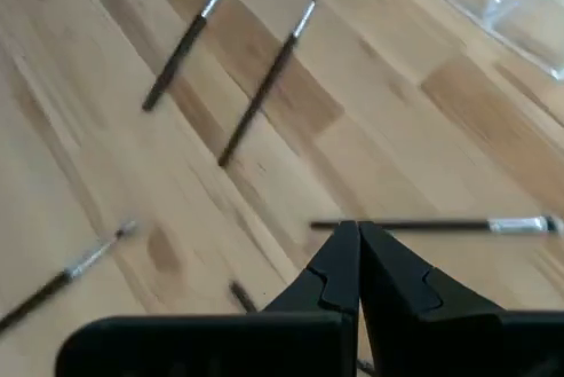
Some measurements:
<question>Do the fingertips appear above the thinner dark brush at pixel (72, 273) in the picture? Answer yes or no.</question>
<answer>Yes</answer>
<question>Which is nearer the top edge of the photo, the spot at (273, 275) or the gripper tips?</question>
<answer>The gripper tips</answer>
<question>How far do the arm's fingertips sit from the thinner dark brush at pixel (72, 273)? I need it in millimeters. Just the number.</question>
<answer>234</answer>
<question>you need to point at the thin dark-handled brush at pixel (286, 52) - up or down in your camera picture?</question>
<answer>up</answer>
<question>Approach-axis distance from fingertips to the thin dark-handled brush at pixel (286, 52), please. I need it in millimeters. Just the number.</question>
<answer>181</answer>
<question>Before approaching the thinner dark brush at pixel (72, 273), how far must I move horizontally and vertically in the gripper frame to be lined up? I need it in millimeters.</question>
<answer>left by 182 / down by 96</answer>
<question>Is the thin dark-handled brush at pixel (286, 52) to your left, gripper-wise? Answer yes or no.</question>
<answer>Yes</answer>
